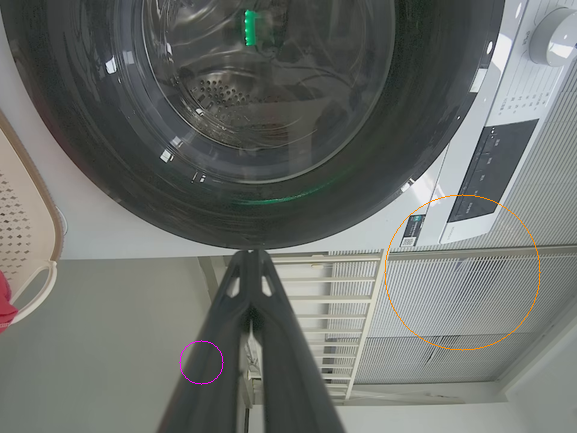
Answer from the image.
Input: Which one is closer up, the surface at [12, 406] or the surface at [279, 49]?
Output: surface at [279, 49]
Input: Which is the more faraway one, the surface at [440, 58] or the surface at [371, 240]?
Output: surface at [371, 240]
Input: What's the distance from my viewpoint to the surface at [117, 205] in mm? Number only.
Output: 396
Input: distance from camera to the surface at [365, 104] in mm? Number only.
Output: 366
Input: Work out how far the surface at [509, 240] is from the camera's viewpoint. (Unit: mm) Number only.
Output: 1785
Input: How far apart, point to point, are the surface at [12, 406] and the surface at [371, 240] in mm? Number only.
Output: 713
